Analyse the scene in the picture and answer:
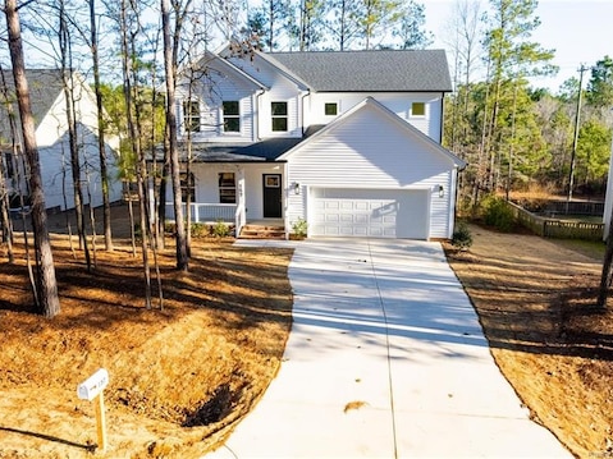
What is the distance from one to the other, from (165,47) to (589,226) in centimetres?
1944

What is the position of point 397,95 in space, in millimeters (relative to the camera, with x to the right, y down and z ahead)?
(4101, -6054, 20819)

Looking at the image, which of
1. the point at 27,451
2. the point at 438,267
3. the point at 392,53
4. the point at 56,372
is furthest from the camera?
the point at 392,53

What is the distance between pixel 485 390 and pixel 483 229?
54.3 ft

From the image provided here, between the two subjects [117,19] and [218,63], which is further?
[218,63]

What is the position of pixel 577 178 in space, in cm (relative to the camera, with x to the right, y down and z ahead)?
(2070, -391, 3500)

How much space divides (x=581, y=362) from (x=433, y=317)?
288 cm

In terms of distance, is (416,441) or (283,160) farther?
(283,160)

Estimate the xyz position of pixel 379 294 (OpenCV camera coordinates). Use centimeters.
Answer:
(179, 159, 1130)

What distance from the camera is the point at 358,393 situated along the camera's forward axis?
6.65 m

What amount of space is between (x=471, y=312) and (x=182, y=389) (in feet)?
21.1

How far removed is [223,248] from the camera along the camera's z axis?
1602 centimetres

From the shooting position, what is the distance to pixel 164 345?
25.7ft

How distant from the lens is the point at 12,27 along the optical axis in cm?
738

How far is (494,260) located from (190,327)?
1094 centimetres

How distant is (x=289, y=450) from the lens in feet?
17.4

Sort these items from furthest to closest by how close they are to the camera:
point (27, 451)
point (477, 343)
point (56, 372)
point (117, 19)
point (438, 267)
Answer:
point (438, 267) > point (117, 19) > point (477, 343) > point (56, 372) > point (27, 451)

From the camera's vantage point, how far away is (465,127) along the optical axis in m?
33.0

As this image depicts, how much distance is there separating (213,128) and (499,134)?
68.5ft

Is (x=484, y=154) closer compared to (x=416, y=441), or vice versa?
(x=416, y=441)

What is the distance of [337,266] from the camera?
1400cm

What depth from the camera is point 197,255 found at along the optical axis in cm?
1444

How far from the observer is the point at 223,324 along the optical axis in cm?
908
